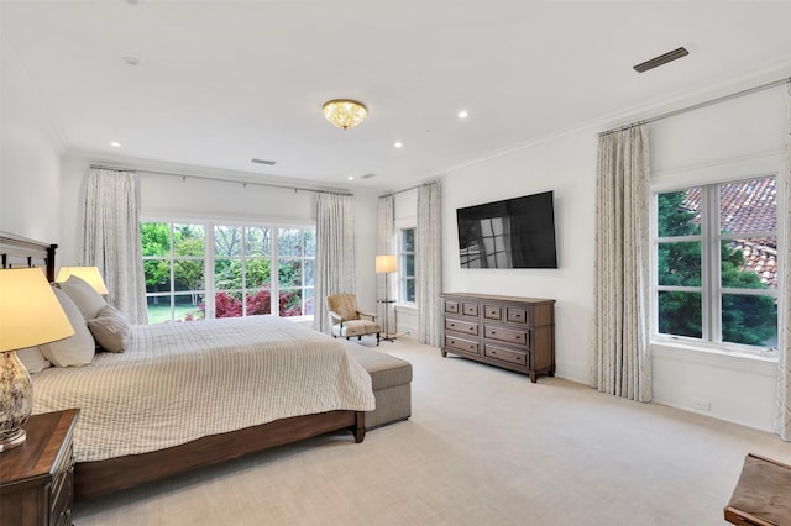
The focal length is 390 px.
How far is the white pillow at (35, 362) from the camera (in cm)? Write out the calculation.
Edges: (25, 348), (41, 371)
Actual span ≈ 15.6 cm
Span in pixels = √((41 - 25)² + (371 - 348)²) = 28 px
Distance = focal length · actual span / span in pixels = 390 · 15.6 / 28 = 217.3 cm
